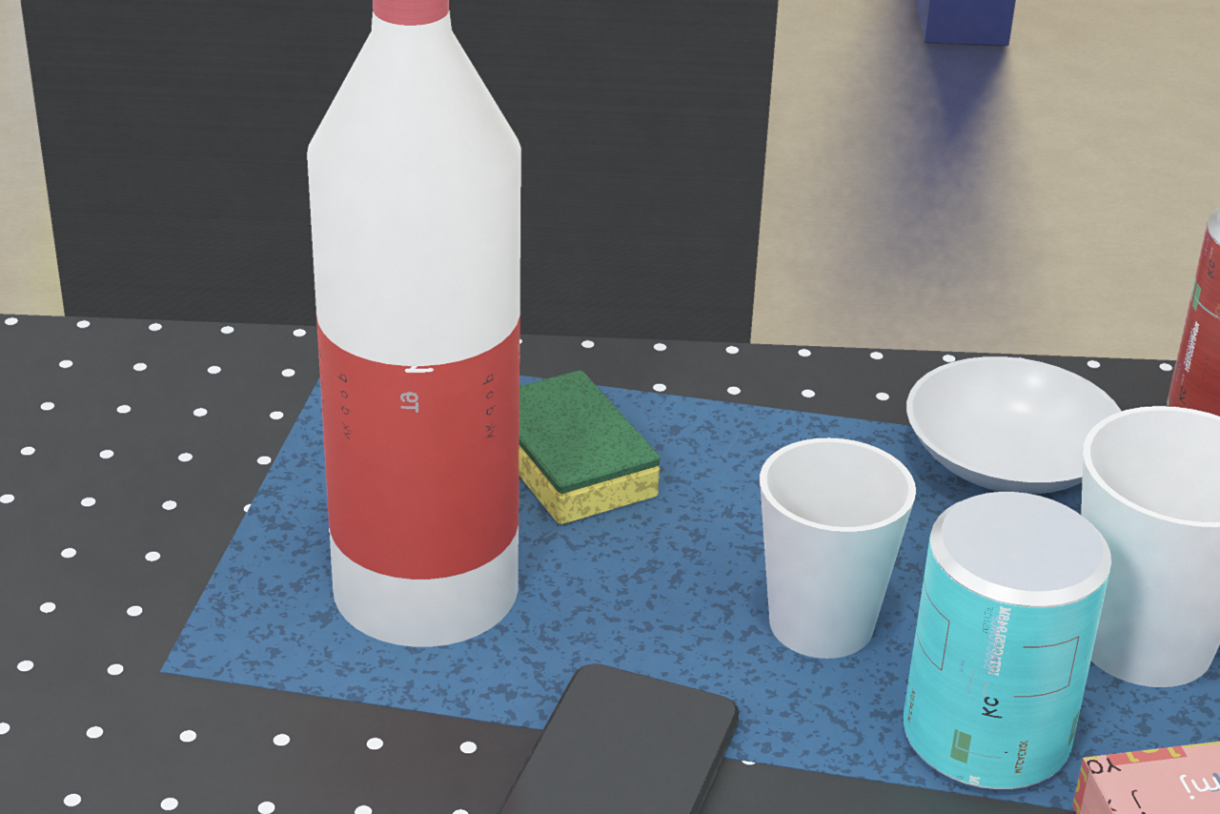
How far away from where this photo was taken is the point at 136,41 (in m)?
2.16

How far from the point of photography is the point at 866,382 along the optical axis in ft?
3.77

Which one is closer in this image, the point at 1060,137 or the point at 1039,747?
the point at 1039,747

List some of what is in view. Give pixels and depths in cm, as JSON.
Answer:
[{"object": "cup", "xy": [825, 561], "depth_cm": 91.6}, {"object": "sponge", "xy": [581, 450], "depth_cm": 104.2}]

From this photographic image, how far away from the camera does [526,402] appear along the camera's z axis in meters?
1.07

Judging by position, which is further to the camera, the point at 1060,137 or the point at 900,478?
the point at 1060,137

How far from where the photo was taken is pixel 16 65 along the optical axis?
10.488ft

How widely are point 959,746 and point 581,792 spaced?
0.16 meters

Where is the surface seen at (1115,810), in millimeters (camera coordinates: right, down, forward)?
(205, 163, 842)

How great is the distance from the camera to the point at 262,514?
1.03m

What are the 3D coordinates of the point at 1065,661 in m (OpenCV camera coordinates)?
(0.186, 0.104, 0.851)

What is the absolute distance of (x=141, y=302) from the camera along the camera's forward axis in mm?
2340

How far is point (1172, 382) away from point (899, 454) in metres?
0.16

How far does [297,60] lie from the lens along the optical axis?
216.5cm

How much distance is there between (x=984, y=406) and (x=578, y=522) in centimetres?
23.8

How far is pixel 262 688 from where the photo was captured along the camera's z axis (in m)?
0.93

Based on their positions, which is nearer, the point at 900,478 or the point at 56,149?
the point at 900,478

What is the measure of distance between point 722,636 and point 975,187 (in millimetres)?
2096
